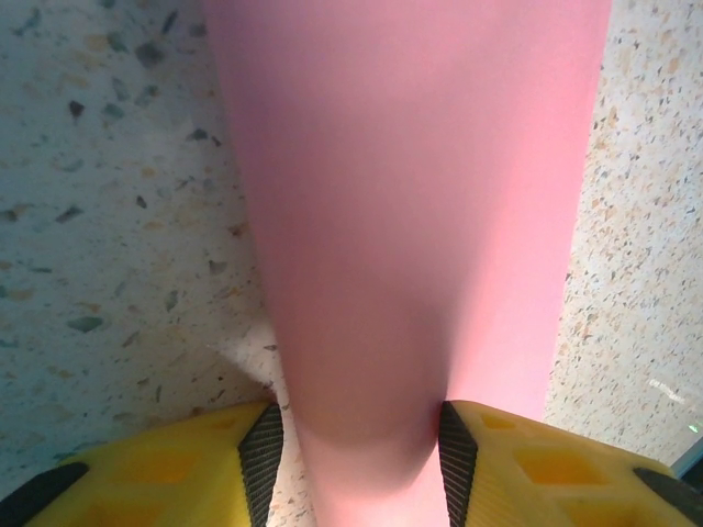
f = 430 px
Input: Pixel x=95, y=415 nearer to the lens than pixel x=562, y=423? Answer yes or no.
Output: Yes
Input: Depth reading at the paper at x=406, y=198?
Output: 8.3 cm
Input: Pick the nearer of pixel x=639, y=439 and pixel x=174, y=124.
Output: Pixel x=174, y=124
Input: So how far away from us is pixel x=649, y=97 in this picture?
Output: 11.3 cm
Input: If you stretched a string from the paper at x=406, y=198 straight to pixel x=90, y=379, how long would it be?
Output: 6.3 cm
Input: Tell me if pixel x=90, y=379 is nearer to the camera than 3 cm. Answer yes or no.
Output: No
